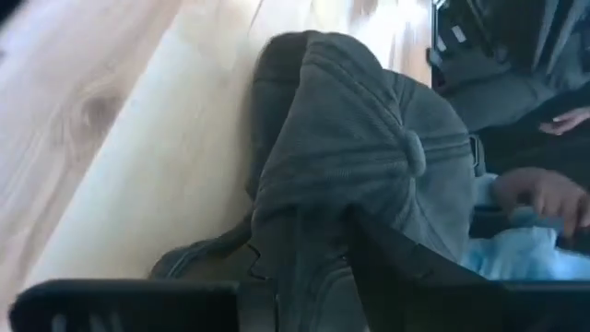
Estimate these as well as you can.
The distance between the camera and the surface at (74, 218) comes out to 0.127 meters.
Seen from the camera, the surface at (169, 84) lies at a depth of 0.167 meters.
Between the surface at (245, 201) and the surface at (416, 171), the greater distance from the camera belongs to the surface at (245, 201).
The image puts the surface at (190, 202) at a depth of 0.163 meters.
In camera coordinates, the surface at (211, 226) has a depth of 0.169 meters.
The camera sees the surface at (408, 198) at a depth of 0.106 meters.
